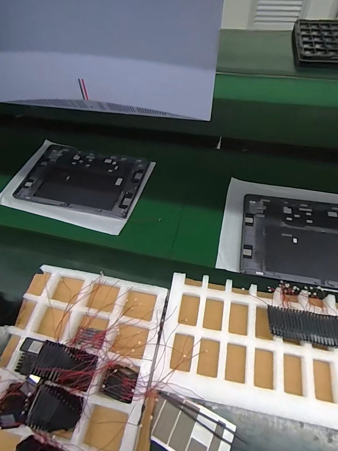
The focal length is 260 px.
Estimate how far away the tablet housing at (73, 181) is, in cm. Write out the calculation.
Edges: (28, 172), (138, 190)
True size ≈ 24.4 cm
Size in the image = √((138 - 28)² + (190 - 172)²) = 111 px
Depth = focal length · true size / size in the image = 260 · 24.4 / 111 = 57.2 cm
